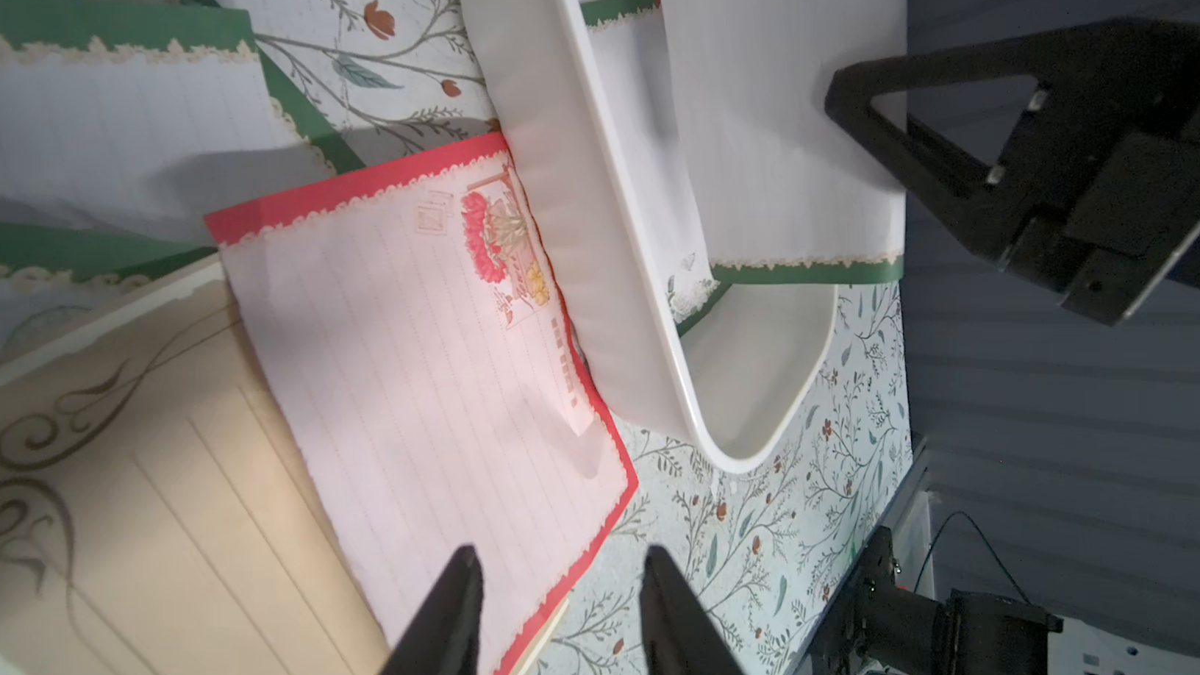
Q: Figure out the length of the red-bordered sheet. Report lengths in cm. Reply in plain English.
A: The span of the red-bordered sheet along its longest direction is 17.8 centimetres.
